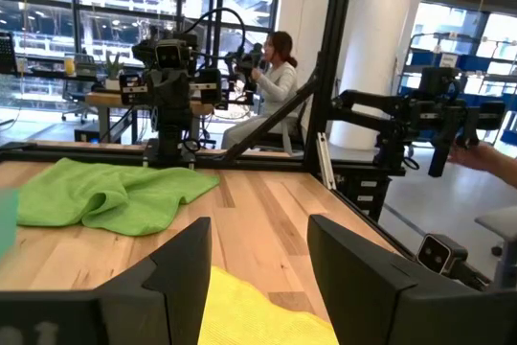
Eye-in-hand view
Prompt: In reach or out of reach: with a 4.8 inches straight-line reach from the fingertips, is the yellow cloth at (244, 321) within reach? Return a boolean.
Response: false

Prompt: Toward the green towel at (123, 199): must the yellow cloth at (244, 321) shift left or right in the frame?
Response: left

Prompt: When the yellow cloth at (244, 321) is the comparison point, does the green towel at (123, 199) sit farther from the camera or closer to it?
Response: farther

